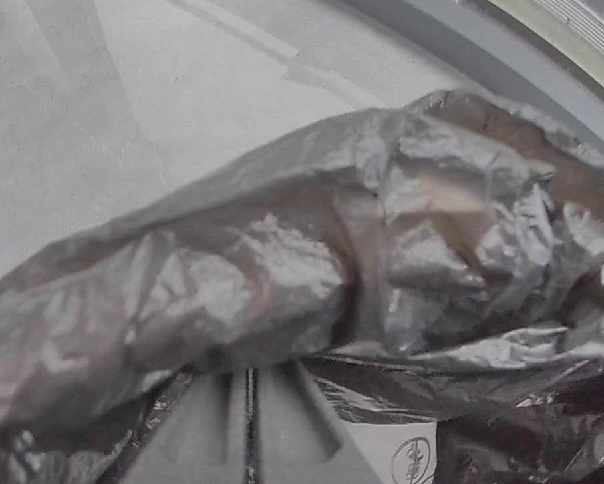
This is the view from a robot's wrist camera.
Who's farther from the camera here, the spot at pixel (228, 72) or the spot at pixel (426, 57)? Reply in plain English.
The spot at pixel (426, 57).
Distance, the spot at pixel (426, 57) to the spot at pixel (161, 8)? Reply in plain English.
That's roughly 32.4 centimetres.
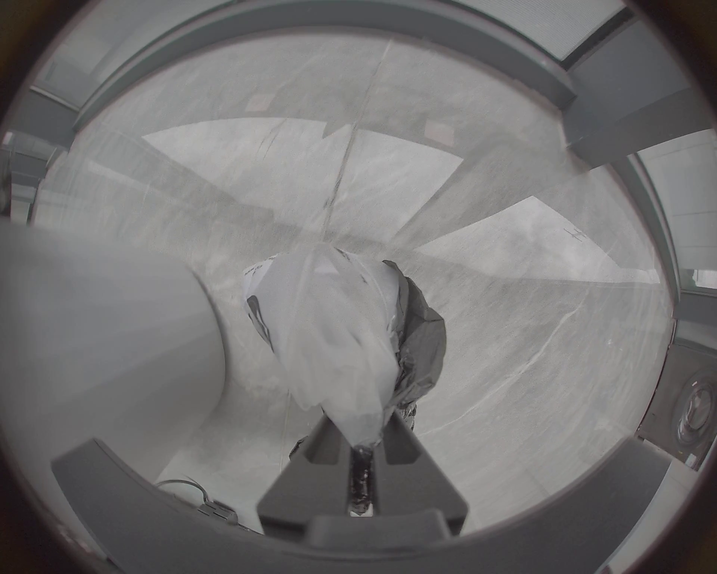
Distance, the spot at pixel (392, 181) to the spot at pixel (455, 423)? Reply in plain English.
That's roughly 24.9 centimetres.
